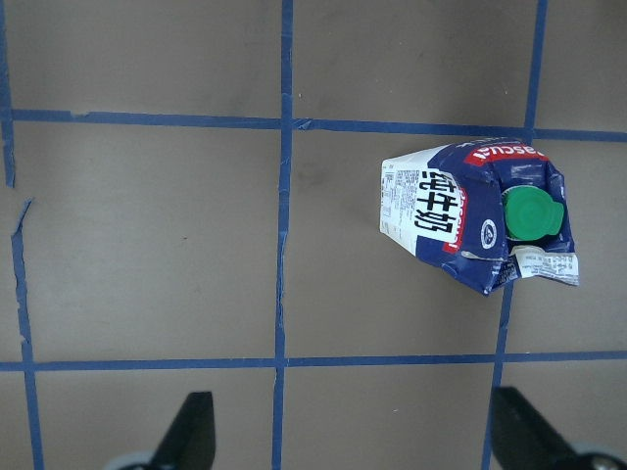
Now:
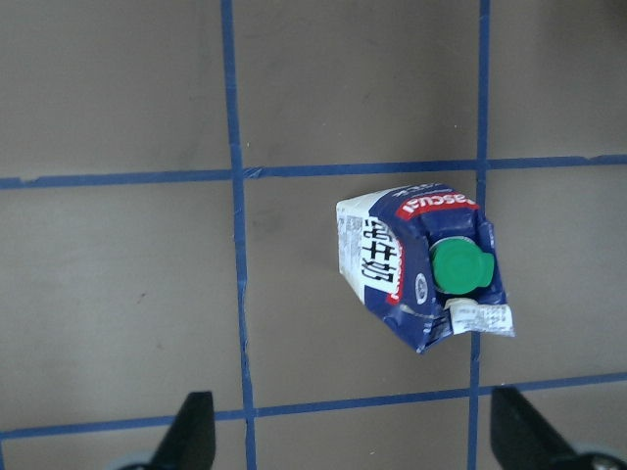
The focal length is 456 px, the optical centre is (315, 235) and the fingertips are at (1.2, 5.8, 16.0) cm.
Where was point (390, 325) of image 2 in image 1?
[449, 271]
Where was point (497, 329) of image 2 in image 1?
[563, 276]
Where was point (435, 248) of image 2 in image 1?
[506, 194]
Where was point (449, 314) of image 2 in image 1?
[515, 260]
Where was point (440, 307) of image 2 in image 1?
[507, 253]
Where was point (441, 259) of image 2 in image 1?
[512, 205]
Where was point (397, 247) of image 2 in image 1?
[458, 197]
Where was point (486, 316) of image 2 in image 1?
[553, 263]
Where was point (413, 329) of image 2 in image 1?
[478, 273]
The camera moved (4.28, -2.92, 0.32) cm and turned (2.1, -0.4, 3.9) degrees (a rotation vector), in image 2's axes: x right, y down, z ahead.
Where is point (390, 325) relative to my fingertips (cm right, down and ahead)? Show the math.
Match in image 1: (449, 271)
Lens distortion: small
Corrected for the turn = (449, 271) rotated by (-2.1, 0.4, -3.9) degrees = (456, 279)
Shift in x = 456 - 390 = 66 px
Pixels from centre = 456 - 315 = 141 px
Depth = (focal length · move right - pixels from centre · move ahead) / shift = (456 · 4.28 - 141 · 0.32) / 66 = (1951.68 - 45.12) / 66 = 1906.56 / 66 = 28.9 cm
Right of the camera = (x - centre x) · depth / focal length = (390 - 315) · 28.9 / 456 = 4.8 cm
Down from the camera = (y - centre y) · depth / focal length = (325 - 235) · 28.9 / 456 = 5.7 cm
From the fingertips = (right, down, depth) - fingertips = (4.8, 5.7, 28.9) - (1.2, 5.8, 16.0) = (3.6, -0.1, 12.9) cm
Would closing now pinch that exact spot? no
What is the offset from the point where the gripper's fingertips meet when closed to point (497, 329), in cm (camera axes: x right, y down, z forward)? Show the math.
Match in image 1: (563, 276)
Lens distortion: small
Corrected for the turn = (563, 276) rotated by (-2.1, 0.4, -3.9) degrees = (571, 276)
Shift in x = 571 - 497 = 74 px
Pixels from centre = 571 - 315 = 256 px
Depth = (focal length · move right - pixels from centre · move ahead) / shift = (456 · 4.28 - 256 · 0.32) / 74 = (1951.68 - 81.92) / 74 = 1869.76 / 74 = 25.3 cm
Right of the camera = (x - centre x) · depth / focal length = (497 - 315) · 25.3 / 456 = 10.1 cm
Down from the camera = (y - centre y) · depth / focal length = (329 - 235) · 25.3 / 456 = 5.2 cm
From the fingertips = (right, down, depth) - fingertips = (10.1, 5.2, 25.3) - (1.2, 5.8, 16.0) = (8.9, -0.6, 9.3) cm
Would closing now pinch that exact spot? no
